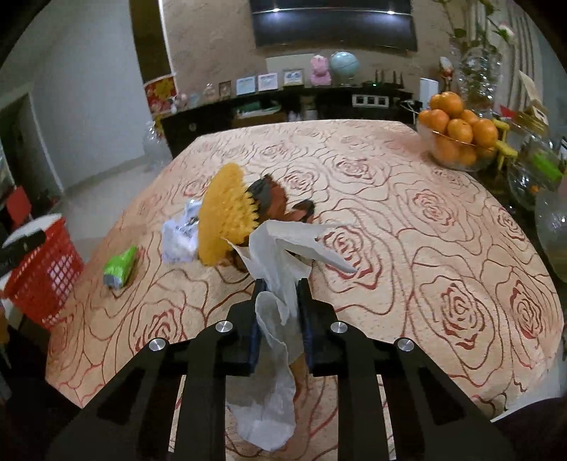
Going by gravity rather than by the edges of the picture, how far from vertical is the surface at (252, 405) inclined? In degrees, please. 73 degrees.
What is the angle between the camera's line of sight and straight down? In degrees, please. 49 degrees.
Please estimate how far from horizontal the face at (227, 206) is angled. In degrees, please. 42 degrees.
